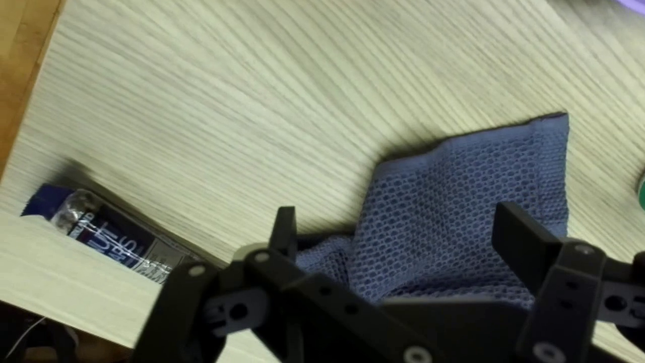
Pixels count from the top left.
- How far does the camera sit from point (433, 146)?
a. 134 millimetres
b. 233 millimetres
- b
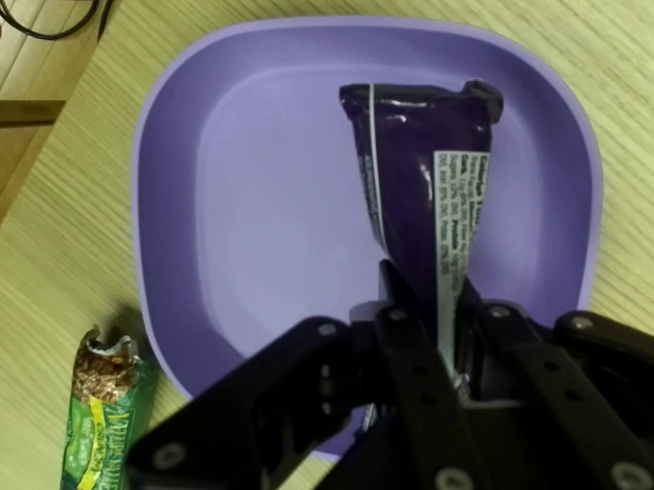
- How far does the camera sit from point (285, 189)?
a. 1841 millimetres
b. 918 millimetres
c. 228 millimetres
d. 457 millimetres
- c
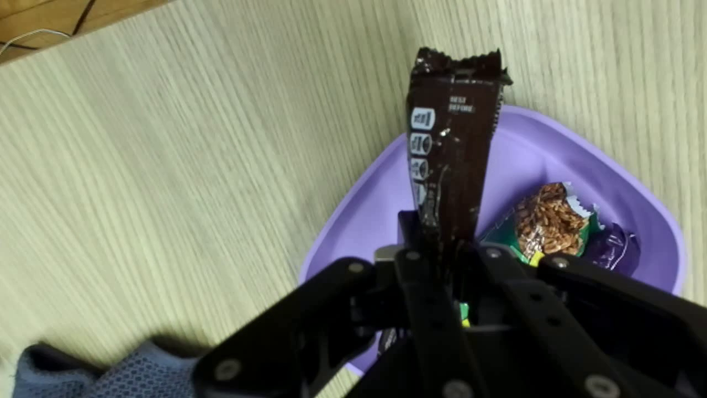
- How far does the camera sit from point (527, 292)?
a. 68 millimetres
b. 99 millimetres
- b
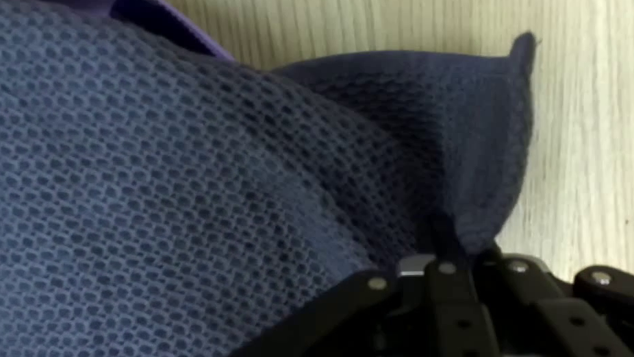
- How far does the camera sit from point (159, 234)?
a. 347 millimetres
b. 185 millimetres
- b
